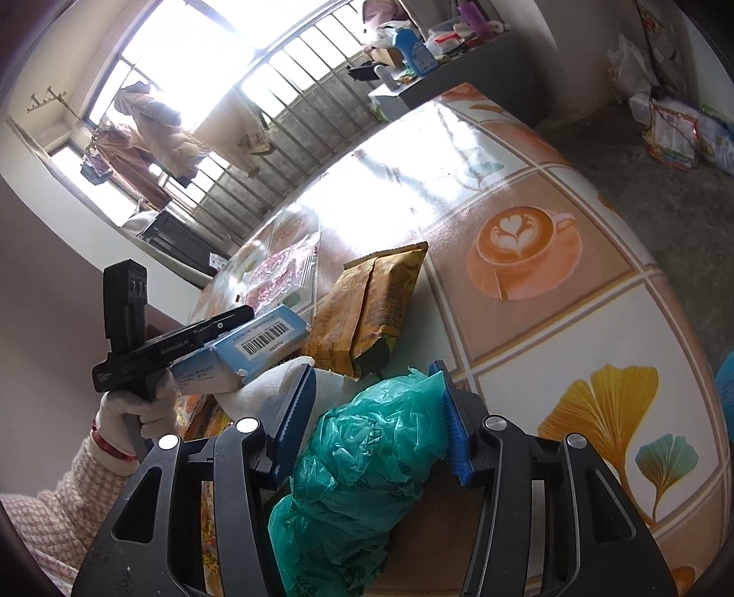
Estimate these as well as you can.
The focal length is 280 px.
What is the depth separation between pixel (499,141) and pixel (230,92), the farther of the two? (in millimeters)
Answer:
1218 mm
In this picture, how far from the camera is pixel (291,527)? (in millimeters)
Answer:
76 mm
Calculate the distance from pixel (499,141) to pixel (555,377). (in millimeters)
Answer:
186 mm
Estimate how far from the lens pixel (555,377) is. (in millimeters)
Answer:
93 mm
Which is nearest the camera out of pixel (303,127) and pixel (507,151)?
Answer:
pixel (507,151)
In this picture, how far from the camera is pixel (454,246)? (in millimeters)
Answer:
163 mm
